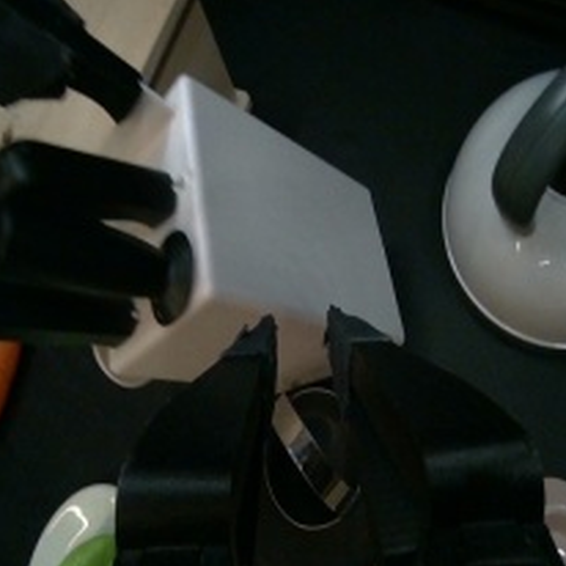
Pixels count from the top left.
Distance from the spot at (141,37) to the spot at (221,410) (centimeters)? around 22.7 cm
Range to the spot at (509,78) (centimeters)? around 30.1 cm
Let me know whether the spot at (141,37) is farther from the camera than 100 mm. yes
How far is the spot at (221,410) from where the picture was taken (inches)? around 3.5 in
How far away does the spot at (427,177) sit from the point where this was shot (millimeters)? around 295 mm
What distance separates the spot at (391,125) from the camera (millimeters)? around 318 mm
